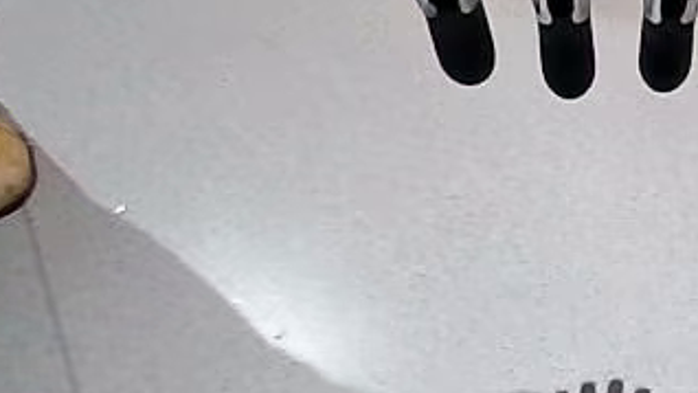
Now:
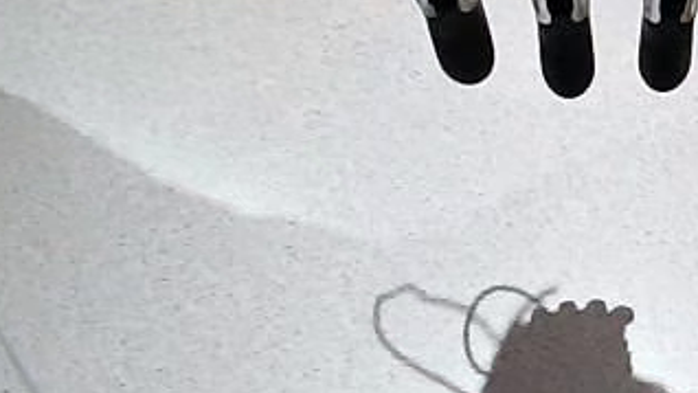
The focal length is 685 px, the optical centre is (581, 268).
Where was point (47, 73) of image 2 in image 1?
[189, 219]
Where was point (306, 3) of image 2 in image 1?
[426, 175]
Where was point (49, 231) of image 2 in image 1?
[162, 368]
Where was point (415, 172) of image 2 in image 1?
[504, 345]
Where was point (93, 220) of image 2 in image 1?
[203, 361]
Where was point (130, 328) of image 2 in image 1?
out of view
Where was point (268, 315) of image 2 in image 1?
out of view
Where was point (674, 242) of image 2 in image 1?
out of view
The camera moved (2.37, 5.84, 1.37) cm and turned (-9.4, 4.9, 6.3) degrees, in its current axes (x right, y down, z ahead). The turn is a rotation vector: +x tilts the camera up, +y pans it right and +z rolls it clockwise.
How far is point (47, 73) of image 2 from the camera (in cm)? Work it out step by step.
Same point in image 1: (189, 219)
Lens distortion: small
Corrected for the turn = (189, 219) rotated by (9.4, -4.9, -6.3) degrees = (88, 148)
Disparity in y = 148 - 73 = 75 px
Pixels from centre = 148 - 268 = -120 px
Depth = (focal length × move down - pixels from centre × move ahead) / disparity = (685 × 5.84 - (-120) × 1.37) / 75 = (4000.4 - (-164.4)) / 75 = 4164.8 / 75 = 55.5 cm
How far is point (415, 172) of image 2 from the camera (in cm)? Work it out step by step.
Same point in image 1: (504, 345)
Lens distortion: small
Corrected for the turn = (504, 345) rotated by (9.4, -4.9, -6.3) degrees = (447, 244)
Disparity in y = 244 - 172 = 72 px
Pixels from centre = 244 - 268 = -24 px
Depth = (focal length × move down - pixels from centre × move ahead) / disparity = (685 × 5.84 - (-24) × 1.37) / 72 = (4000.4 - (-32.88)) / 72 = 4033.28 / 72 = 56.0 cm
